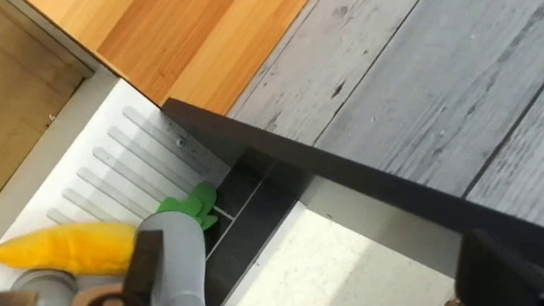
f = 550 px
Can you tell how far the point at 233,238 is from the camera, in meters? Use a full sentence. Seen from the camera, the point at 233,238 lies at a depth of 0.384 m.
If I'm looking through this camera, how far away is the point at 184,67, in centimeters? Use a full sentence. The point at 184,67 is at a depth of 40.8 cm.
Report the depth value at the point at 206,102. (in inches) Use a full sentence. In this image, the depth of the point at 206,102 is roughly 16.6 in.
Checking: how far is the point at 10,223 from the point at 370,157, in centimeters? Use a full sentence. A straight line from the point at 10,223 to the point at 370,157 would be 25.5 cm long.
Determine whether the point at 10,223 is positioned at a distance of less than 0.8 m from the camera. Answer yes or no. yes
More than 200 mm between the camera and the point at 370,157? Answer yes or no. yes
